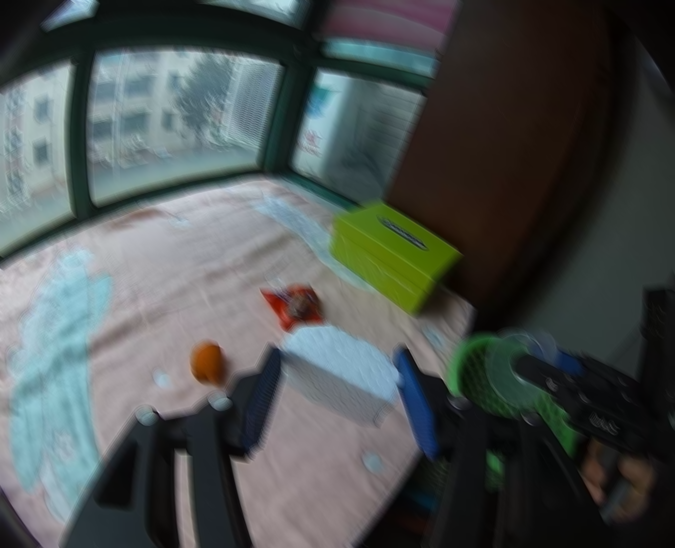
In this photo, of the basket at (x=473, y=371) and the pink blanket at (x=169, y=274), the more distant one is the basket.
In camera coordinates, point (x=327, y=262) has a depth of 48.8 cm.
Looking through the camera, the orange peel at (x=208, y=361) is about 25.1 cm away.
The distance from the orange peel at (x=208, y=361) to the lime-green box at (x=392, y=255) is 30.9 cm.
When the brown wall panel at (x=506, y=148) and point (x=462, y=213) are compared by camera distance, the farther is point (x=462, y=213).
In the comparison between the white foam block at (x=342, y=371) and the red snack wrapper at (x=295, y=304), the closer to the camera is the white foam block.
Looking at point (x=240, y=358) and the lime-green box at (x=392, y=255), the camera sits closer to point (x=240, y=358).
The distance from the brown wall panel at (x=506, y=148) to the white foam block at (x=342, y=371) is 48.6 cm.
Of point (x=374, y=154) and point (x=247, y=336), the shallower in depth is point (x=247, y=336).
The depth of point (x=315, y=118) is 90.6 cm.
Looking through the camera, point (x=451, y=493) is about 3.9 cm away.
